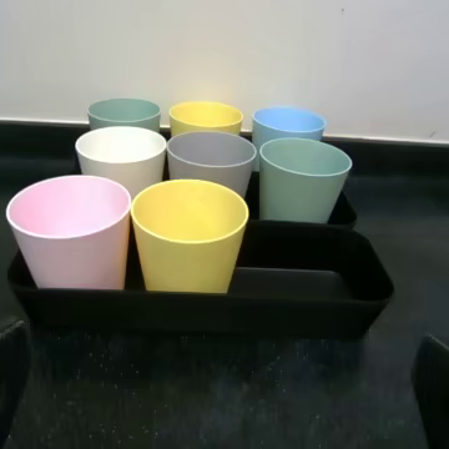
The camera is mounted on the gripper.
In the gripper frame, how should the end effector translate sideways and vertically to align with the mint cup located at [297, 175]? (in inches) 2.4 right; 1.2 down
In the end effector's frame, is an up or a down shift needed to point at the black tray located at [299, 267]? down
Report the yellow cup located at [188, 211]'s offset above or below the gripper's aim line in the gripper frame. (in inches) 1.9 down
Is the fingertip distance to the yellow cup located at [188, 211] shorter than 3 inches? No
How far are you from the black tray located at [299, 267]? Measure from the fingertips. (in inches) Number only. 10.0
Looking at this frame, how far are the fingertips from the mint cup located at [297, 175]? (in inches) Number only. 9.5
